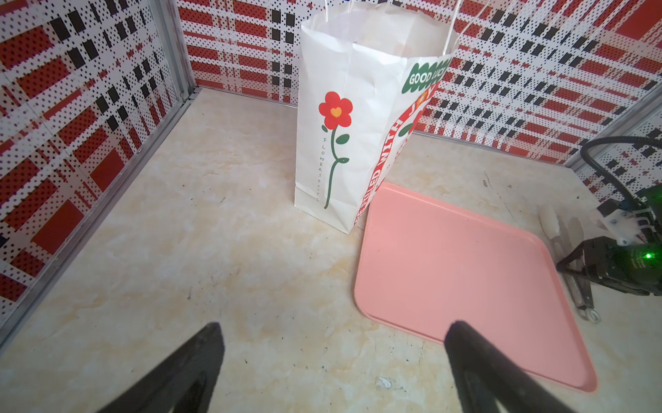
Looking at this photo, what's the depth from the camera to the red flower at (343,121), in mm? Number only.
266
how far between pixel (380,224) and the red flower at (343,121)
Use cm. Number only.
22.3
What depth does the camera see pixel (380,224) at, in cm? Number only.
43.5
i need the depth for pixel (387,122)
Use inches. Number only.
10.0
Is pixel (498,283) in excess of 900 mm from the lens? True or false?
false
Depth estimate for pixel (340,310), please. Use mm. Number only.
332
